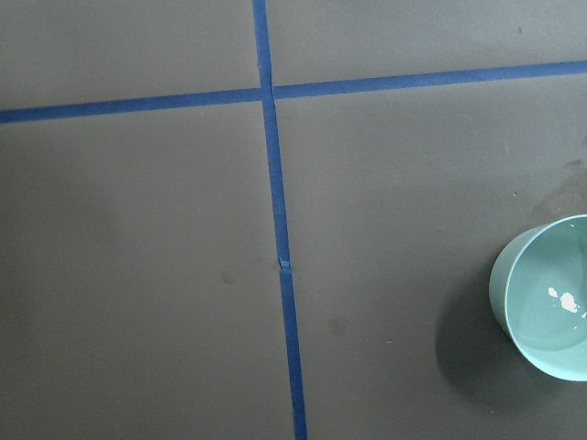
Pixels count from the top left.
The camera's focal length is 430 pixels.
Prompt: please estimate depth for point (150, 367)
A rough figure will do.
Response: Roughly 325 mm.

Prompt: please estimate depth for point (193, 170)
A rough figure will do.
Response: Roughly 322 mm.

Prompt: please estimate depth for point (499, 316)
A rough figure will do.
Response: Roughly 322 mm.

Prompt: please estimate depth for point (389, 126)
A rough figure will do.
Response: Roughly 329 mm.

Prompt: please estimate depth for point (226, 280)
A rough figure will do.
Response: Roughly 326 mm.

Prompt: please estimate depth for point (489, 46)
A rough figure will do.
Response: Roughly 331 mm.

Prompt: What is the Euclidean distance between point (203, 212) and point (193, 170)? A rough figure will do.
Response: My estimate is 32 mm.

